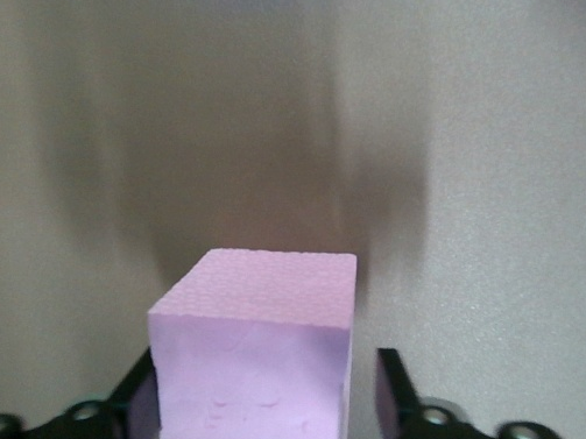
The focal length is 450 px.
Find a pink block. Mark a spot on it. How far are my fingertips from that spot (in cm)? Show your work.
Where the fingertips would meet: pixel (273, 380), depth ≈ 16.4 cm
Pink block: pixel (249, 333), depth ≈ 12.5 cm
Forward = object depth - fingertip depth = 12.5 - 16.4 = -3.9 cm
Right of the fingertips ≈ -0.4 cm
Down from the fingertips ≈ -2.8 cm
Total distance = sqrt(forward^2 + right^2 + down^2) = sqrt((-3.9)^2 + (-0.4)^2 + (-2.8)^2) = 4.8 cm
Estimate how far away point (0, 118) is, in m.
0.180
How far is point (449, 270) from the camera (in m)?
0.173
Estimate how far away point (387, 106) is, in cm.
16.1
